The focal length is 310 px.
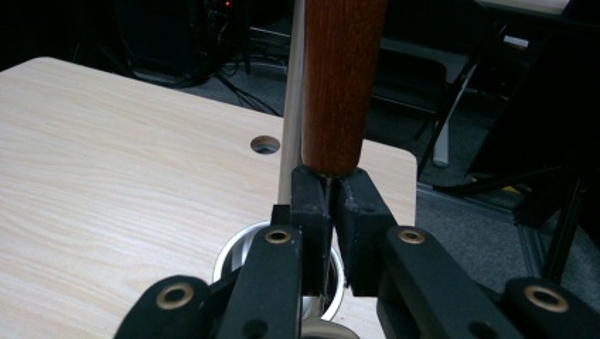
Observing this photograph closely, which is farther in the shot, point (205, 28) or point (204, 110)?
point (205, 28)

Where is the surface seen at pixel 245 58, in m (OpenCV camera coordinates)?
(-0.317, -0.668, 1.829)

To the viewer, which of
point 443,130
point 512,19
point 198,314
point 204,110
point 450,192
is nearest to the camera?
point 198,314

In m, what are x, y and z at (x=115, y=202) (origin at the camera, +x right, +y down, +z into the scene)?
(-0.245, 0.043, 0.408)

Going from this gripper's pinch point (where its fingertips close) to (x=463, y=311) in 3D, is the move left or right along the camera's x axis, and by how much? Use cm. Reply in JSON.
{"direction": "right", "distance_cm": 1.9}

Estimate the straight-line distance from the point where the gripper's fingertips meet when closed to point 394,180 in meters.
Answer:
0.407

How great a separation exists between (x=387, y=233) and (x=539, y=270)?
57.25 inches

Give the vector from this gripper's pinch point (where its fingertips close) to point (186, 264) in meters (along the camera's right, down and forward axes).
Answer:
(-0.140, 0.102, 0.243)

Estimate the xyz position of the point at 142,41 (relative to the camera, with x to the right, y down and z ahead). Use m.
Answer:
(-0.824, -0.679, 1.606)

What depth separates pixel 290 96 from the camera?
185 mm

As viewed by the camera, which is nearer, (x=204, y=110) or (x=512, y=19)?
(x=204, y=110)

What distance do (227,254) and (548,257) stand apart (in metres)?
1.227

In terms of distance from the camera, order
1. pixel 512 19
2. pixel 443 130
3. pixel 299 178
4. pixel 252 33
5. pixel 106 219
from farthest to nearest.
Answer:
pixel 252 33 → pixel 443 130 → pixel 512 19 → pixel 106 219 → pixel 299 178

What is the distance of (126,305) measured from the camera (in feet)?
1.037

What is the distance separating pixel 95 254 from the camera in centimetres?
35.3

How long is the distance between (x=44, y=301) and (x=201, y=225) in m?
0.171

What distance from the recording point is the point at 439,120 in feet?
3.811

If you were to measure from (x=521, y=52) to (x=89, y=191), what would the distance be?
6.618 feet

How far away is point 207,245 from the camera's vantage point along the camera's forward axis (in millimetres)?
378

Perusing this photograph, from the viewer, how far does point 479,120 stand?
1.888 m

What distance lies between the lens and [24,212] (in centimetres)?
38.3

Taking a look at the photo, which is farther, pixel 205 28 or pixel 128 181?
pixel 205 28

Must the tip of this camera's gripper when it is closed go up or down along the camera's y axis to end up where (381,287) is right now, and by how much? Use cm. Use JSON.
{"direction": "down", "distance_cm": 2.2}

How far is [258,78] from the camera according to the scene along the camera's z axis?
1919mm

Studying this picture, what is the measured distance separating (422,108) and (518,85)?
0.432 metres

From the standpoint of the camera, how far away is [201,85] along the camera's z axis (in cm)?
179.4

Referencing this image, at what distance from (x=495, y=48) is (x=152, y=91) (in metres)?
1.801
